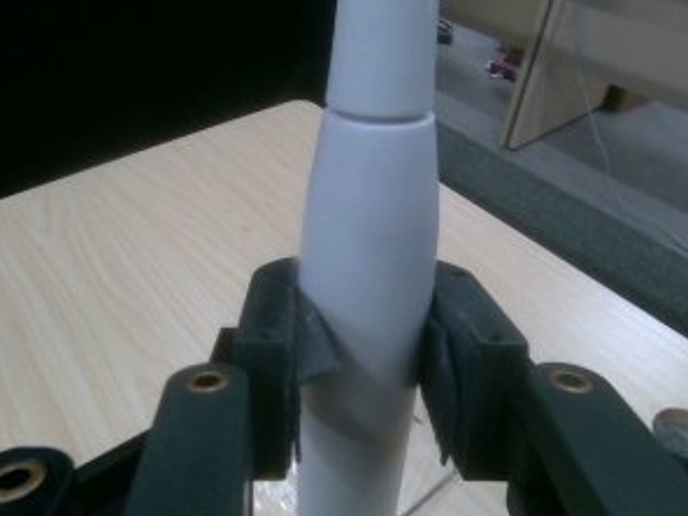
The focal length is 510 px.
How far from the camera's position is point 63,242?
1.470ft

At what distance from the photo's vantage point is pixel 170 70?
2.398 ft

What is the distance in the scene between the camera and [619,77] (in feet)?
4.84

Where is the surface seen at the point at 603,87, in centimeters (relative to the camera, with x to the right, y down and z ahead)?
(97.3, -64.4, 197.2)

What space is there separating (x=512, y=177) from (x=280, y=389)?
1.80 m

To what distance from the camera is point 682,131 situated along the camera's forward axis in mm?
1981

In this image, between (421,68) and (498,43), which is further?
(498,43)

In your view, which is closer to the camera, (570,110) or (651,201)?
(651,201)

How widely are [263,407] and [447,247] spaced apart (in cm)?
42.0

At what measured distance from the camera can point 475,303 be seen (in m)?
0.09

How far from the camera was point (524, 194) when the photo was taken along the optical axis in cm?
172.3

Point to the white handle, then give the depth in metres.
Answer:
[366, 254], 0.082 metres

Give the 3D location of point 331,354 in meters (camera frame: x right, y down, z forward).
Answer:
(-0.002, 0.017, 0.088)

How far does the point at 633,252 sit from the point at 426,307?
1.61 meters

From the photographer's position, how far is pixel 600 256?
5.003 ft

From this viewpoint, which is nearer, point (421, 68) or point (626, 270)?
point (421, 68)

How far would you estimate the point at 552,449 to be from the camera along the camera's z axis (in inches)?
2.46

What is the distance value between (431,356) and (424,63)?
0.05m
